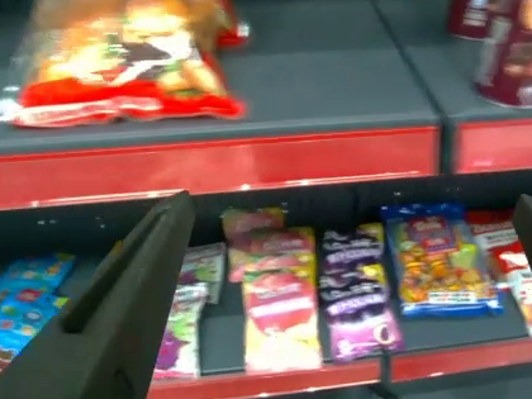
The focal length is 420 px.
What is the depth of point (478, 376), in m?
1.010
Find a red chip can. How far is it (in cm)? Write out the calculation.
Location: (468, 18)
Opposite edges: (449, 15), (488, 15)
Apparent size = 488 - 449 = 39 px
Physical size: about 4.1 cm
Depth = focal length * physical size / apparent size = 420 * 4.1 / 39 = 44.2 cm
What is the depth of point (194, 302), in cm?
65.3
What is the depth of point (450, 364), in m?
0.649
